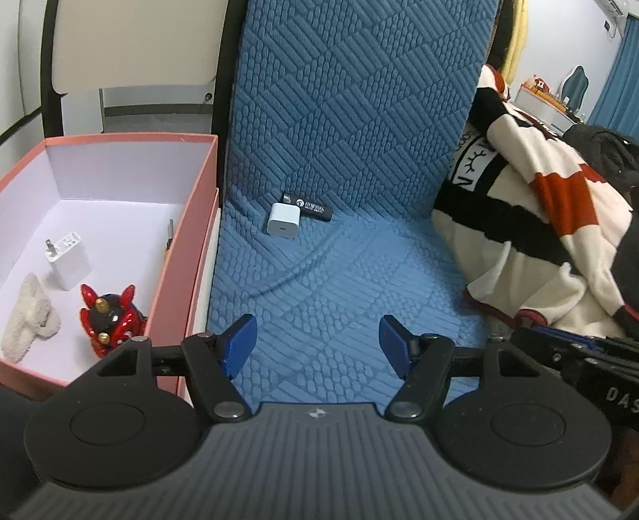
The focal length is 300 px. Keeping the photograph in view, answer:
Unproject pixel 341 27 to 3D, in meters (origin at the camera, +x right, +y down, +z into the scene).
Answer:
(0.027, -0.301, 0.320)

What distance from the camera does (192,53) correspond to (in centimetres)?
31.2

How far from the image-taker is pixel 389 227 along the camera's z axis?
51.1cm

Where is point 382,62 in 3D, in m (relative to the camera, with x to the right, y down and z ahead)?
(0.086, -0.270, 0.361)

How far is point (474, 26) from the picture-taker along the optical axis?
32.5cm

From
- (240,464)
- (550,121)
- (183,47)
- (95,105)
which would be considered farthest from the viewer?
(550,121)

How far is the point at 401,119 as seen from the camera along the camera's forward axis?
0.42 m

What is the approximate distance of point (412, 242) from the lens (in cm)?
49.3

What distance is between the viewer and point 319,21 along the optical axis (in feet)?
1.02

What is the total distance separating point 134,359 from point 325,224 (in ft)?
1.36

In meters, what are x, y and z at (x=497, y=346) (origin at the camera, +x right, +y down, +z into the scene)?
(0.058, 0.031, 0.084)

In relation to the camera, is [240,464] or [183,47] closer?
[240,464]

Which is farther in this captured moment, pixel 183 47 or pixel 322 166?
pixel 322 166

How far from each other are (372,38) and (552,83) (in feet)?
8.86

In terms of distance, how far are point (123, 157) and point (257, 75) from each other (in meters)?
0.23

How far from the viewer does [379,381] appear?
0.993ft

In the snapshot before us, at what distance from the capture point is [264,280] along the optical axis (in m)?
0.37

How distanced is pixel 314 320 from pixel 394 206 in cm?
27.5

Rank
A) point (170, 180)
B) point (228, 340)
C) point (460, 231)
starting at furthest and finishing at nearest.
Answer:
point (460, 231)
point (170, 180)
point (228, 340)

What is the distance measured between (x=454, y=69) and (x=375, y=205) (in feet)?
0.90

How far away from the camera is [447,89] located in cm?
39.4

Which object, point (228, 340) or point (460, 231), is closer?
point (228, 340)
